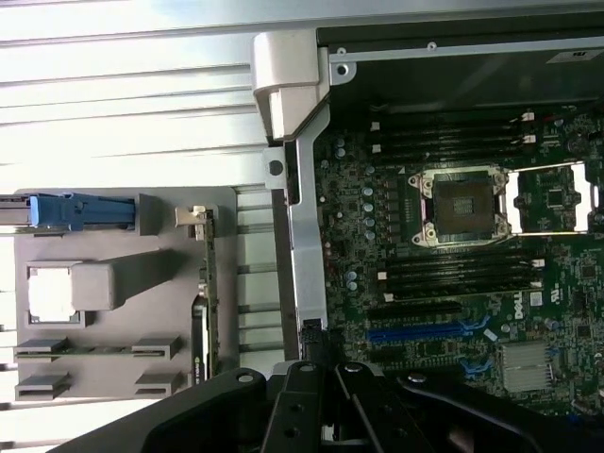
**Question:** What distance separates the spot at pixel (362,158) from the camera?
**Answer:** 349 mm

**Question:** The spot at pixel (191,74) is how far from the camera?
**Answer:** 367 mm

**Question:** The spot at pixel (46,202) is how far from the camera?
**Answer:** 209 mm

**Question:** How far back from the lens is the spot at pixel (243,426)?
**Answer:** 98 mm

**Question:** For the spot at pixel (576,114) and the spot at pixel (215,390), whose distance to the camera is larger?
**Answer:** The spot at pixel (576,114)

**Question:** Depth to the spot at pixel (581,308), please.
**Answer:** 357 mm

